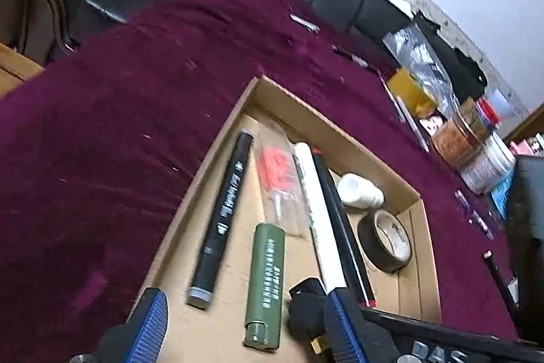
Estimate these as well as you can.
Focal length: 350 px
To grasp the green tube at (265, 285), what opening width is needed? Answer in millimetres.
20 millimetres.

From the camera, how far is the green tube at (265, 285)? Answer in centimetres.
19.1 centimetres.

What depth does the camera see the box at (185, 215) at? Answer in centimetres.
17.2 centimetres.

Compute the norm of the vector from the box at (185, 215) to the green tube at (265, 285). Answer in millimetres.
60 millimetres.

